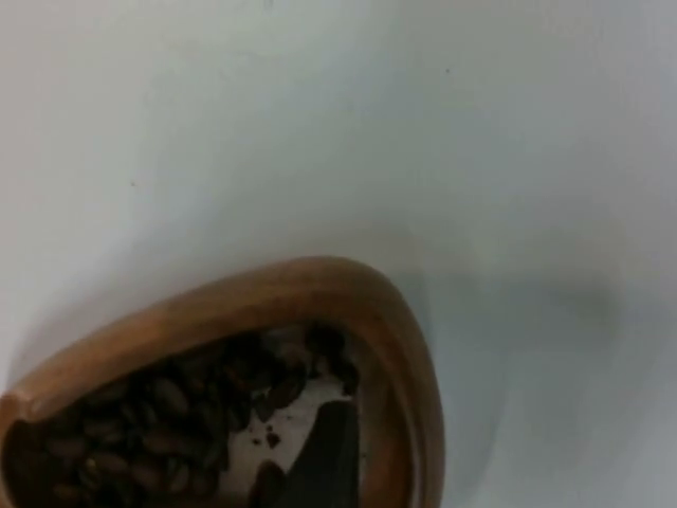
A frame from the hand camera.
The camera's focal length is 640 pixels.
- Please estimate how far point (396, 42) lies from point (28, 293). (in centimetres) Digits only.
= 9.9
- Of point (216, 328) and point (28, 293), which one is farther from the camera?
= point (28, 293)
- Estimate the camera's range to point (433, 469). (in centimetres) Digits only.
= 13.4
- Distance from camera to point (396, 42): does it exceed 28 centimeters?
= no
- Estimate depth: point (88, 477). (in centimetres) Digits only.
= 14.0
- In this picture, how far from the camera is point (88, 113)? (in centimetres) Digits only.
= 14.0
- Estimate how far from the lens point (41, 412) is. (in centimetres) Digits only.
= 12.8
